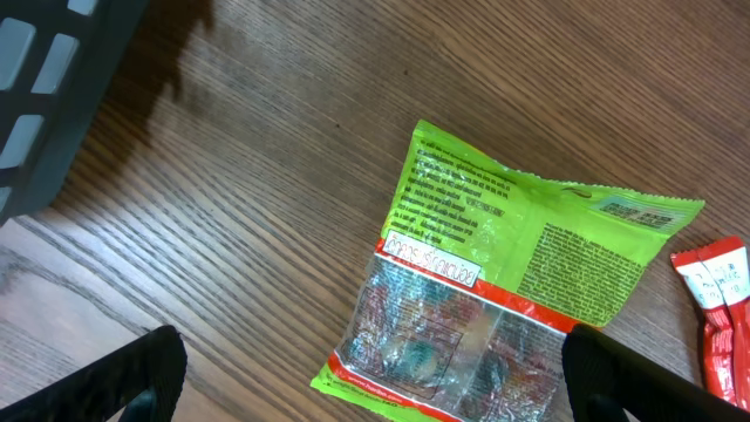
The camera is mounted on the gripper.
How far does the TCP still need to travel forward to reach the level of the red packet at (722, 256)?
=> 10.1 cm or so.
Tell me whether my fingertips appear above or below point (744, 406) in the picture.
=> In the picture, the fingertips are above point (744, 406).
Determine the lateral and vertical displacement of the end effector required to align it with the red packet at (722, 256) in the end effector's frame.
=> Shift 18.7 cm to the right and 3.8 cm down.
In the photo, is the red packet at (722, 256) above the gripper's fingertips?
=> Yes.
